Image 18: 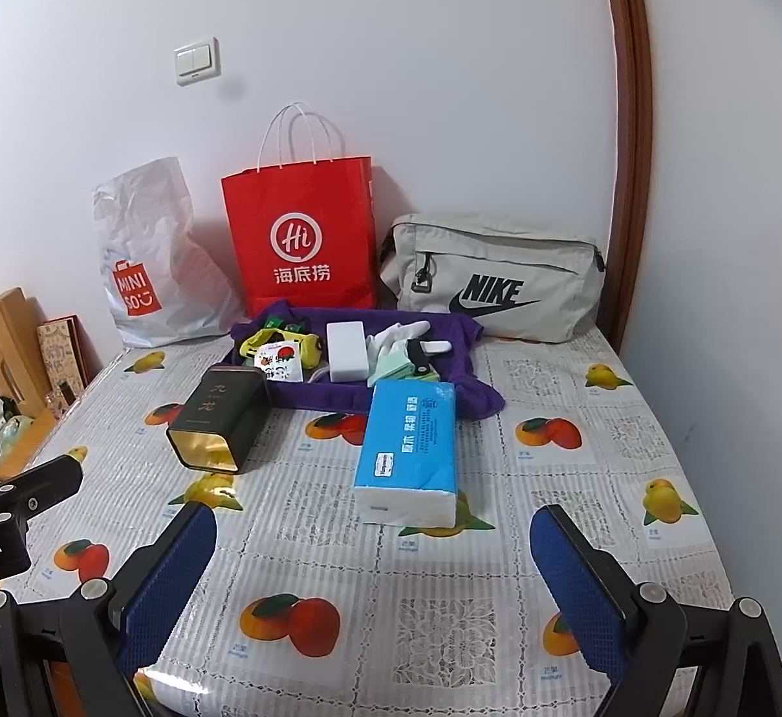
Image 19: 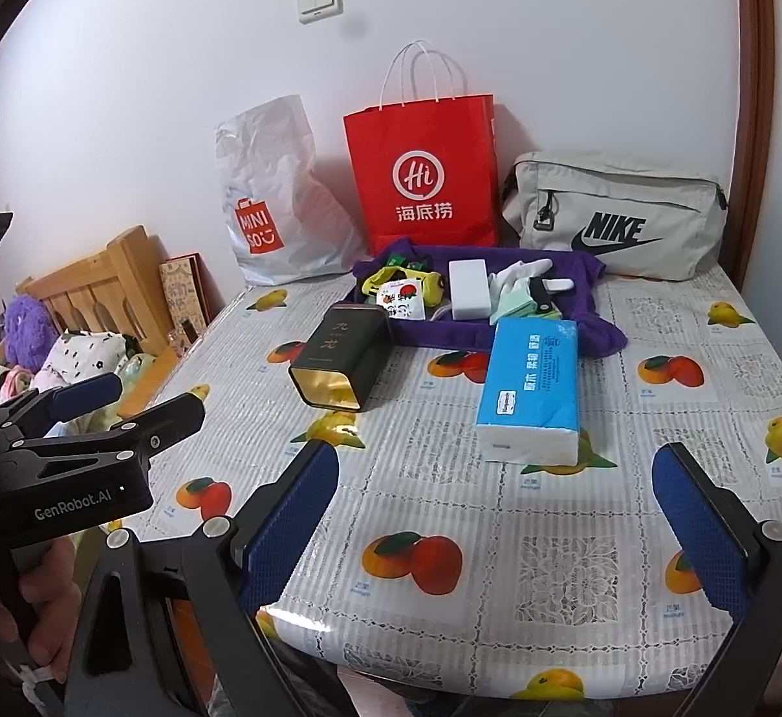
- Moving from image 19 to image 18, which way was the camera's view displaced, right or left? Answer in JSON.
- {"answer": "right"}
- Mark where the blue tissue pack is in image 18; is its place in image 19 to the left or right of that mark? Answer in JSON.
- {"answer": "right"}
